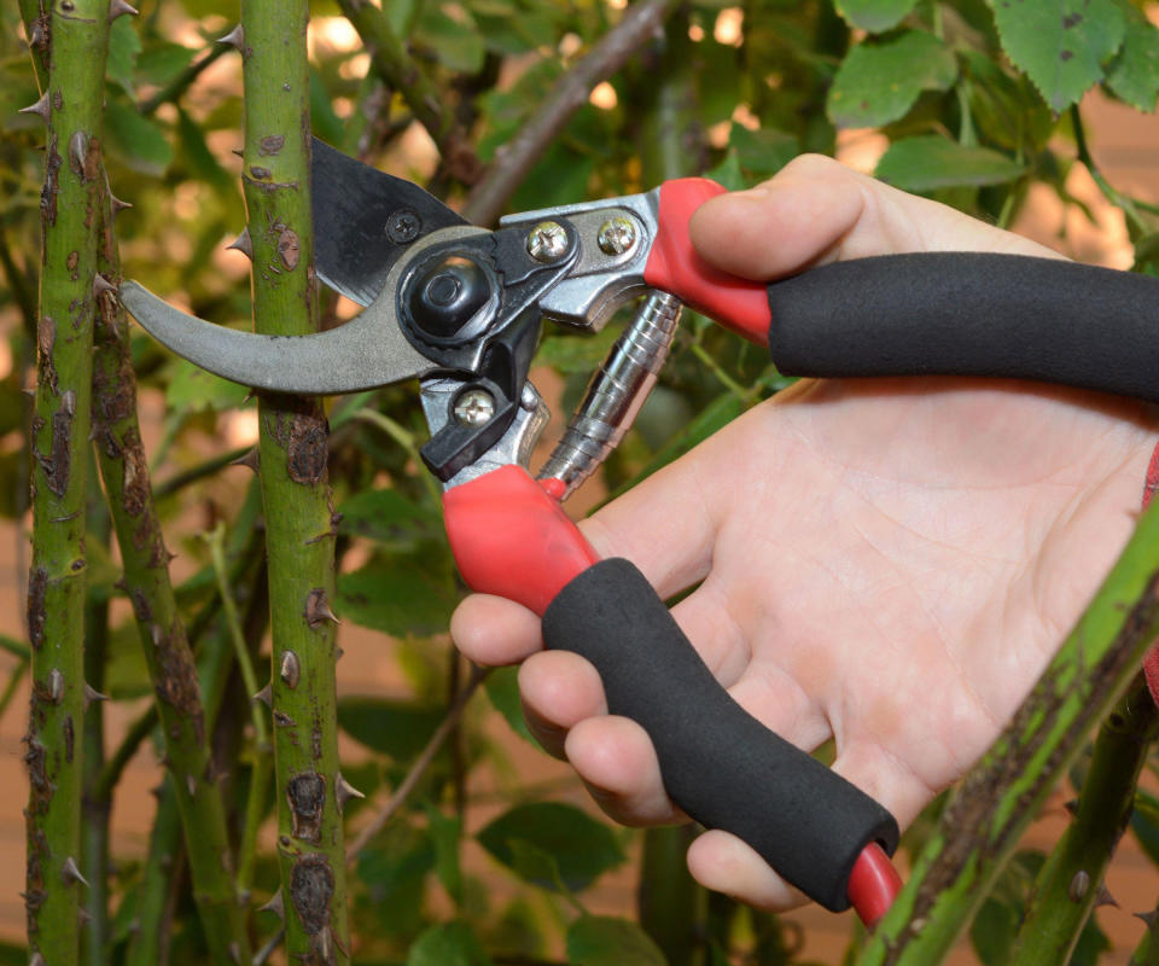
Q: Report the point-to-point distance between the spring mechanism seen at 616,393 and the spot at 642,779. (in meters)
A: 0.083 m
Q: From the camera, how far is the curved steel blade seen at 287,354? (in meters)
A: 0.339 m
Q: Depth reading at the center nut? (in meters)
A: 0.362 m
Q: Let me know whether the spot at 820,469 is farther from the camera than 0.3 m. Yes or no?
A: yes
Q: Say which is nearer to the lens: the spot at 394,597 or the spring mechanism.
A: the spring mechanism
